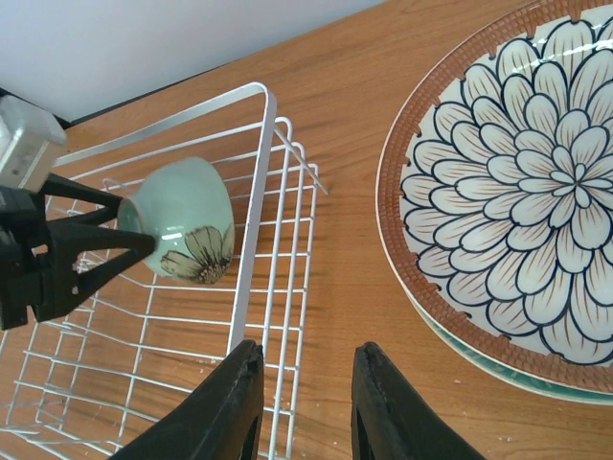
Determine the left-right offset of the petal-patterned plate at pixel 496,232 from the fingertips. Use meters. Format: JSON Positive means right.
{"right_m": 0.106}

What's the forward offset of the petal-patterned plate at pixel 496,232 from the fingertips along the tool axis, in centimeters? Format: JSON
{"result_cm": 11.9}

